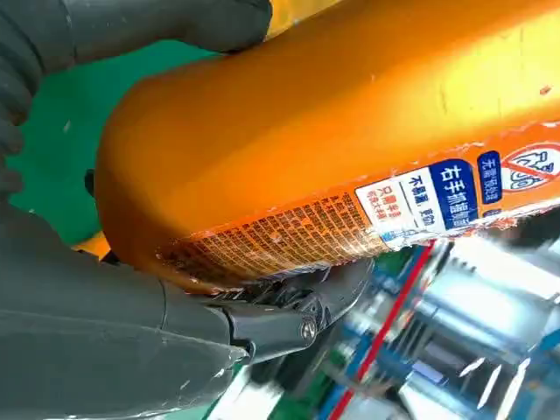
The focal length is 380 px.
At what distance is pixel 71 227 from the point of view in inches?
13.36

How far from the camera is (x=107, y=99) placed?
31.6 cm

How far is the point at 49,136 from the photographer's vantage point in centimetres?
29.0

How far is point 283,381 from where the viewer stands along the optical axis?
37.01 inches

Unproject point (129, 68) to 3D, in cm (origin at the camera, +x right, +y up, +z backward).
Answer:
(-12.8, 12.0, -32.1)

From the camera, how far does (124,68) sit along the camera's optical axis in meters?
0.32

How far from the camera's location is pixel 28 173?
0.29m

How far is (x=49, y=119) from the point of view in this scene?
28.5 cm

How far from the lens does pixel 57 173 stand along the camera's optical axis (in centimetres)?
30.8

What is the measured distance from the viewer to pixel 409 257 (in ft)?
8.70
